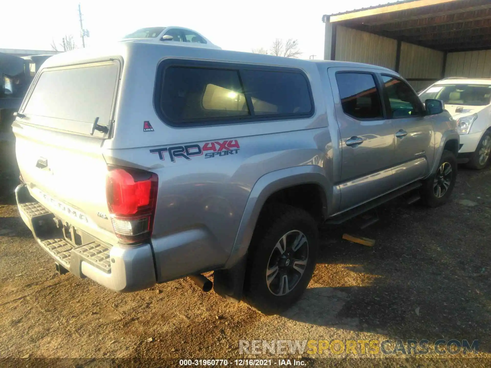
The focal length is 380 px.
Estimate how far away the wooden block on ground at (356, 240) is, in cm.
423.8
